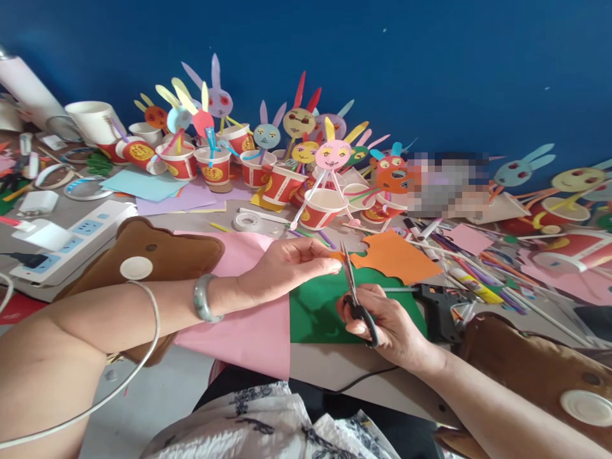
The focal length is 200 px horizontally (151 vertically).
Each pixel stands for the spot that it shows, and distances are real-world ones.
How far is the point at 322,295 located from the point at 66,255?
1.278 feet

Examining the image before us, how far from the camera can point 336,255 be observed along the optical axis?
22.6 centimetres

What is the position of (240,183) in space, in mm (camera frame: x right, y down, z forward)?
(-152, -139, 447)

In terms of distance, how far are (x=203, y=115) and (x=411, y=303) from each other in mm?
526

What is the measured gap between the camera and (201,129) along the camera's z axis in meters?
0.318

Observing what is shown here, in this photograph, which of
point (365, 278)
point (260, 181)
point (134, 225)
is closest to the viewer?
point (134, 225)

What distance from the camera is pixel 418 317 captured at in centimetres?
35.1

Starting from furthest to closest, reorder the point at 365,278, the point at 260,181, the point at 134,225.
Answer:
the point at 260,181 > the point at 365,278 > the point at 134,225

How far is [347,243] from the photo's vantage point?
1.337 feet

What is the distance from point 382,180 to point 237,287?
0.301 meters

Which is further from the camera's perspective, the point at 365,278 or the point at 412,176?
the point at 412,176

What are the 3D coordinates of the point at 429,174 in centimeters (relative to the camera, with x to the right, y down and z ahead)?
(23.1, -14.1, 45.5)

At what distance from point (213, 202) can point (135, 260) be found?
0.217 meters

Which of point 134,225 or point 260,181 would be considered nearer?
point 134,225

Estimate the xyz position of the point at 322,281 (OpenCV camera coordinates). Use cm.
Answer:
(2.4, 11.3, 34.7)

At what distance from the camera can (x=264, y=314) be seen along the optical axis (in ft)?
0.888

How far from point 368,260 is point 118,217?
44.5 centimetres

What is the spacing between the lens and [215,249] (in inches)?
11.19

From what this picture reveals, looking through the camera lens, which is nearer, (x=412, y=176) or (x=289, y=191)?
(x=289, y=191)

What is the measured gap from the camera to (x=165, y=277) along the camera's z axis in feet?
0.769

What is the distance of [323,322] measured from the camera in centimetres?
30.0

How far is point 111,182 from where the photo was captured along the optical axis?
1.135 feet

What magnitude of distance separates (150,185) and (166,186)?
0.115ft
